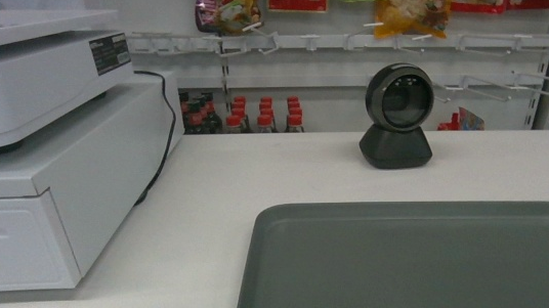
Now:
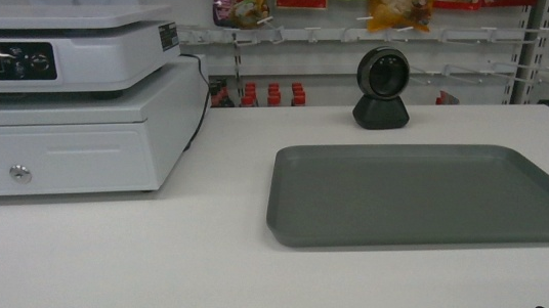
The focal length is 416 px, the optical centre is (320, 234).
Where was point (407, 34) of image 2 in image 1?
[421, 42]
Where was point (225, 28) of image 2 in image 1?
[210, 34]
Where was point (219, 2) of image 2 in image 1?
[202, 4]
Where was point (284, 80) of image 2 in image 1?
[278, 93]
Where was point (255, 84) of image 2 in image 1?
[245, 98]
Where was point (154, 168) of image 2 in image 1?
[64, 257]
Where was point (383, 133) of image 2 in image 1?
[400, 175]
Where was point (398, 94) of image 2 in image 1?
[419, 124]
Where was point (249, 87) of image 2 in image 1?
[237, 102]
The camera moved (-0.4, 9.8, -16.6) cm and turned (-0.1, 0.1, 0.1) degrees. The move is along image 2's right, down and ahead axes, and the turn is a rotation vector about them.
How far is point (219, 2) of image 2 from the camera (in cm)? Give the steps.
In image 1: (202, 4)
Lens distortion: small
With the camera's turn undone = (202, 4) rotated by (0.1, -0.1, -0.1) degrees = (201, 3)
Shift in x = 201 − 219 = -18 px
Pixels from centre = 201 − 320 = -119 px
Depth = (focal length × move right − pixels from centre × move ahead) / shift = (416 × (-0.4) − (-119) × (-16.6)) / (-18) = (-166.4 − 1975.4) / (-18) = -2141.8 / (-18) = 119.0 cm
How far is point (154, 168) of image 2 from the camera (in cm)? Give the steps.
In image 1: (64, 257)
Lens distortion: small
With the camera's turn undone = (64, 257) rotated by (0.1, -0.1, -0.1) degrees = (63, 257)
Shift in x = 63 − 154 = -91 px
Pixels from centre = 63 − 320 = -257 px
Depth = (focal length × move right − pixels from centre × move ahead) / shift = (416 × (-0.4) − (-257) × (-16.6)) / (-91) = (-166.4 − 4266.2) / (-91) = -4432.6 / (-91) = 48.7 cm
